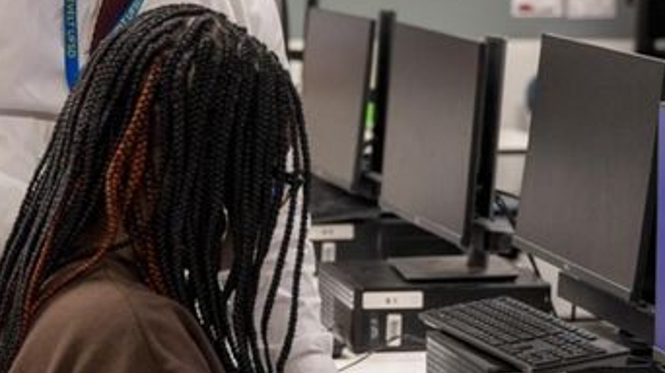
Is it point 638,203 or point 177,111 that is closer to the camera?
point 177,111

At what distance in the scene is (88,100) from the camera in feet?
5.48

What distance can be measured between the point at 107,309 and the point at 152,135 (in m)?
0.15

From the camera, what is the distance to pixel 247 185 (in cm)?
167

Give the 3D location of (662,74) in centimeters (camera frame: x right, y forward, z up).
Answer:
(43, 262, 15)

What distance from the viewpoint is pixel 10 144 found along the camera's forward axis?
2.28 m

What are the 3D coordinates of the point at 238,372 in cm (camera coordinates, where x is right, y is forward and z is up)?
(-8, 176, -16)

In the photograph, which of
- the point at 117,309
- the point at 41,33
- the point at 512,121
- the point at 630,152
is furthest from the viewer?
the point at 512,121

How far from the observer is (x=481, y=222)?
130 inches

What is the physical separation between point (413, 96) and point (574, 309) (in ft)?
1.73

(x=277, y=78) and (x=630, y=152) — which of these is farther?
(x=630, y=152)

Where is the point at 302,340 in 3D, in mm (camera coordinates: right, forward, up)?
(-36, 2356, -183)

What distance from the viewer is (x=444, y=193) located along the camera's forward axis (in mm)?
3382

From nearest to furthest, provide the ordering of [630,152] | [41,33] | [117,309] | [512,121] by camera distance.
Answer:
1. [117,309]
2. [41,33]
3. [630,152]
4. [512,121]

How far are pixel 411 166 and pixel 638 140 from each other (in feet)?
2.98

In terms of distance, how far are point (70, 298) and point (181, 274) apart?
0.10m

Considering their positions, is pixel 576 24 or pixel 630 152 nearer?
pixel 630 152

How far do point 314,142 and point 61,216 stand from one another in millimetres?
2564

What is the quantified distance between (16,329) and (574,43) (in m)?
1.39

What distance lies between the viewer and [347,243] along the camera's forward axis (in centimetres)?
378

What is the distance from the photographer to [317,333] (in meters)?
2.39

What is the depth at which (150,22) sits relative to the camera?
168 centimetres

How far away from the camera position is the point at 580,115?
2.88m
